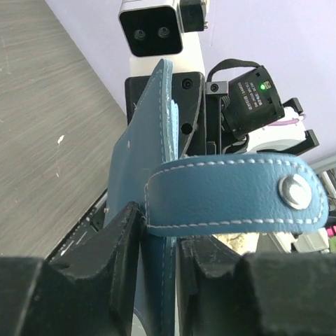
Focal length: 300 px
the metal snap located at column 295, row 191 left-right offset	4 cm to the right
